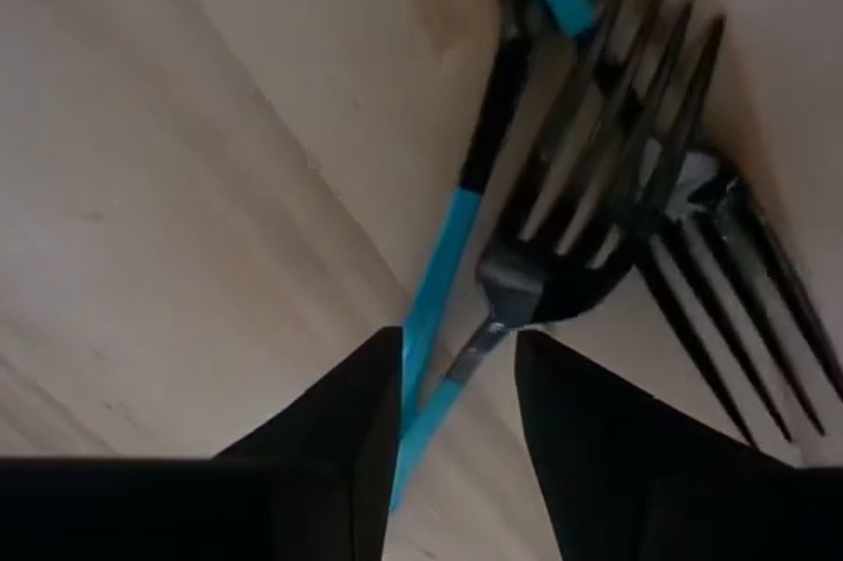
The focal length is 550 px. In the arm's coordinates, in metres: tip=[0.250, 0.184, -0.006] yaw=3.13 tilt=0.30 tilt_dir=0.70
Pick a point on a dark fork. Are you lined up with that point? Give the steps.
Dark fork: pixel (541, 279)
Going straight down, the gripper lands at: (474, 339)
Offset right in the picture ≈ 0.012 m
Offset up in the picture ≈ 0.018 m
Picture right, in the arm's axes = (cos(yaw), sin(yaw)) = (cos(3.13), sin(3.13)) = (-1.000, 0.012)
Picture up, in the arm's axes = (-sin(yaw), cos(yaw)) = (-0.012, -1.000)
Move = offset right · picture right + offset up · picture up = 0.012 · (-1.000, 0.012) + 0.018 · (-0.012, -1.000) = (-0.012, -0.018) m
Target = tip + move = (0.250, 0.184) + (-0.012, -0.018) = (0.238, 0.166) m
Distance to move = √((-0.012)² + (-0.018)²) = 0.022 m
Lined up (within 0.02 m)? 0.022 ≥ 0.02, so no
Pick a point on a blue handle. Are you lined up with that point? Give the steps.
Blue handle: pixel (418, 436)
Going straight down, the gripper lands at: (474, 339)
Offset right in the picture ≈ -0.013 m
Offset up in the picture ≈ -0.033 m
Picture right, in the arm's axes = (cos(yaw), sin(yaw)) = (cos(3.13), sin(3.13)) = (-1.000, 0.012)
Picture up, in the arm's axes = (-sin(yaw), cos(yaw)) = (-0.012, -1.000)
Move = offset right · picture right + offset up · picture up = -0.013 · (-1.000, 0.012) + (-0.033) · (-0.012, -1.000) = (0.013, 0.033) m
Target = tip + move = (0.250, 0.184) + (0.013, 0.033) = (0.263, 0.217) m
Distance to move = √(0.013² + 0.033²) = 0.035 m
Lined up (within 0.02 m)? 0.035 ≥ 0.02, so no
